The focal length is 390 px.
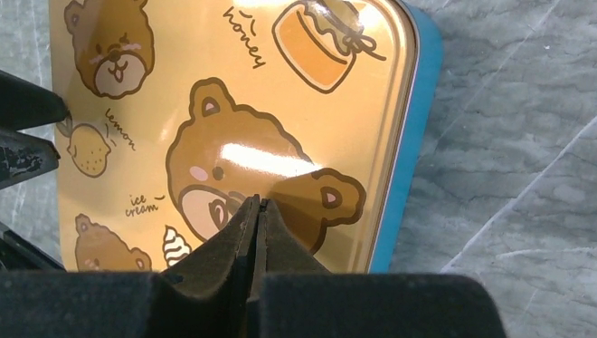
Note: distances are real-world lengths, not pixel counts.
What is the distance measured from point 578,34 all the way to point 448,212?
0.285ft

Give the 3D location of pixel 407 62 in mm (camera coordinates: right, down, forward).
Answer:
(33, -32, 119)

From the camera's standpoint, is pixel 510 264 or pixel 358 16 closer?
pixel 358 16

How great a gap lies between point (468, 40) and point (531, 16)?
0.076 feet

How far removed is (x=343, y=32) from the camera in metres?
0.12

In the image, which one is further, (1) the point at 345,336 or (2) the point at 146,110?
(2) the point at 146,110

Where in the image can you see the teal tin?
(416, 122)

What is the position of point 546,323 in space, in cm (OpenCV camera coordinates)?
(10.9, 6.8, 18.0)

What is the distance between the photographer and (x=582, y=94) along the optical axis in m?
0.15

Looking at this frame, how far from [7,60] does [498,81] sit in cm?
38.3

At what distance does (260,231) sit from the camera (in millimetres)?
107

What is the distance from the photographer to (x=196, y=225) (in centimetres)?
17.3

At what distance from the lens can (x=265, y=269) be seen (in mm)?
80

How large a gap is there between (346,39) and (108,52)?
4.54 inches

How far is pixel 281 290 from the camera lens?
3.3cm

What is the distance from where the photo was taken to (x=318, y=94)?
0.13m

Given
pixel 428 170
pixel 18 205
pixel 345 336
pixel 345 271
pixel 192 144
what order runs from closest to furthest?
pixel 345 336 → pixel 345 271 → pixel 192 144 → pixel 428 170 → pixel 18 205

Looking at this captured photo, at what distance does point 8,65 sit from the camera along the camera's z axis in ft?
1.08
